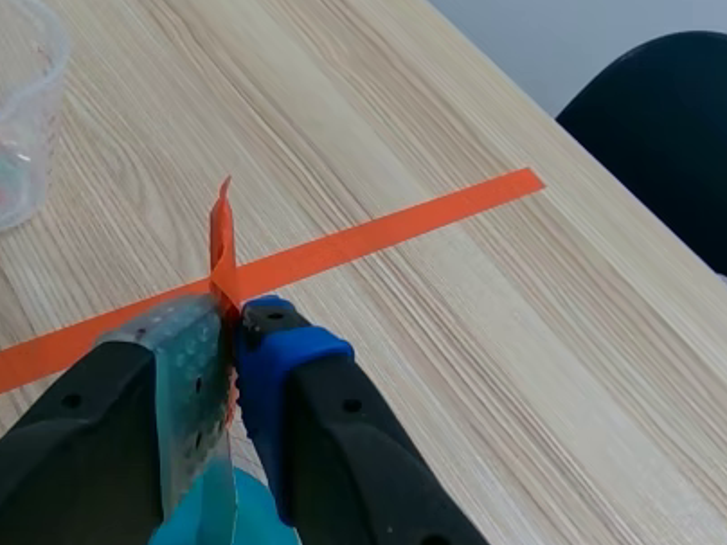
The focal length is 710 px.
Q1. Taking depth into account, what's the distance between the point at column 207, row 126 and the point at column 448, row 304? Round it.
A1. 18 cm

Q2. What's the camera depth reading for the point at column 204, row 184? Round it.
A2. 39 cm

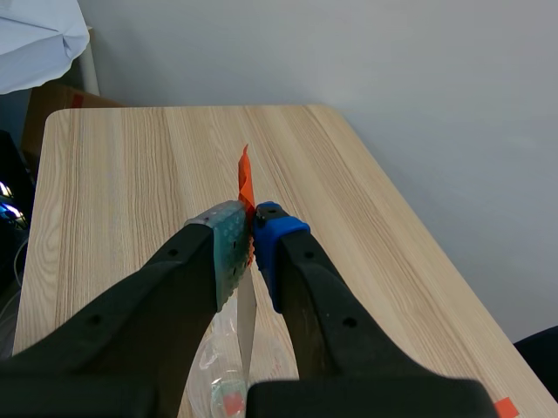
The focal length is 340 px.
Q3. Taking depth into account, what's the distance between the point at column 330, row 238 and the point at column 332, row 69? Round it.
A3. 42 cm

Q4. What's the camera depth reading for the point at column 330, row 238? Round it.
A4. 54 cm

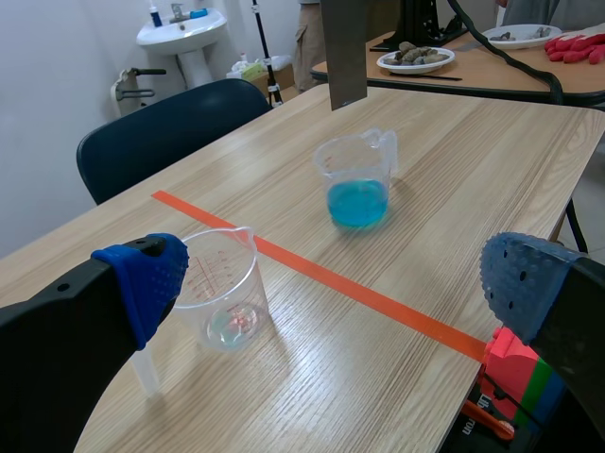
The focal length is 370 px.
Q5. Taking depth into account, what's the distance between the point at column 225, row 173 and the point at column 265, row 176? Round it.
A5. 8 cm

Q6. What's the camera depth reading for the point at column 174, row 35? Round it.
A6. 222 cm

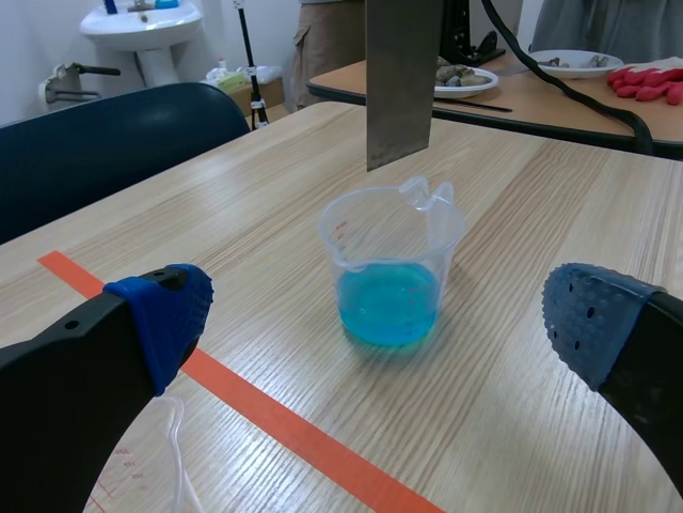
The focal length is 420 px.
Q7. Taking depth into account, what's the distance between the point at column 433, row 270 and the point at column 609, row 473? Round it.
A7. 14 cm

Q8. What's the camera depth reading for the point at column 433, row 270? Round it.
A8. 26 cm

